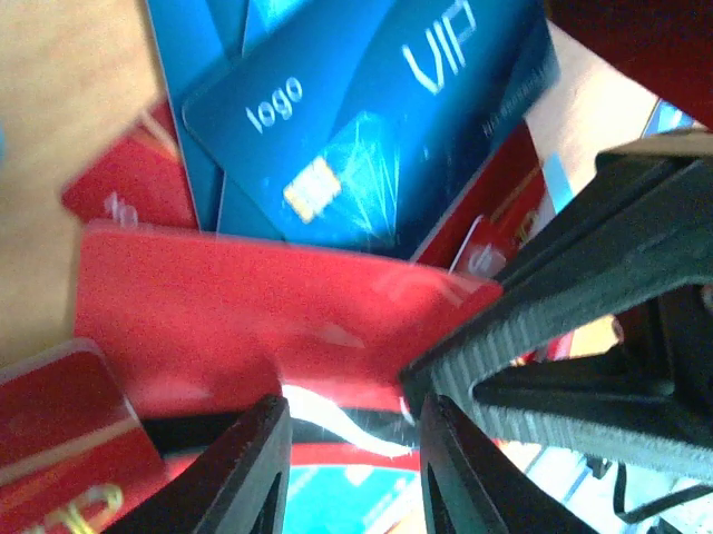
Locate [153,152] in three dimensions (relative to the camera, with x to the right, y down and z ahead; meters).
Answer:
(-0.033, -0.018, 0.071)

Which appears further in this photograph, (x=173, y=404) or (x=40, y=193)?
(x=173, y=404)

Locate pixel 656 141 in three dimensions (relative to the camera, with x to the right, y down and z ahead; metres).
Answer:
(0.081, -0.033, 0.115)

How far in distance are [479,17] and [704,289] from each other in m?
0.07

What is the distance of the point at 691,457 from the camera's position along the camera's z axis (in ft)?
0.29

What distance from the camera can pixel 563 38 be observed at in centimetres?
13.2

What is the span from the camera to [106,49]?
0.06 m

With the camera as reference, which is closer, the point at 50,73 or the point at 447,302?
the point at 50,73

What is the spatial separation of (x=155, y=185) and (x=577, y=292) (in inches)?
3.09

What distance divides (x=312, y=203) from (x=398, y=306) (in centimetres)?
3.1

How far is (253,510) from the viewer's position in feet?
0.25

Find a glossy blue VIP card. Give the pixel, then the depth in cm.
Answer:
(368, 134), 9.0 cm

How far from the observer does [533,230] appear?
13.9 centimetres

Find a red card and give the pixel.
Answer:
(245, 323)

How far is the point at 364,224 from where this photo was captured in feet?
0.32

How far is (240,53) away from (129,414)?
0.218ft

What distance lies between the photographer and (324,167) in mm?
86

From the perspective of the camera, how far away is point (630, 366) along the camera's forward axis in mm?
114
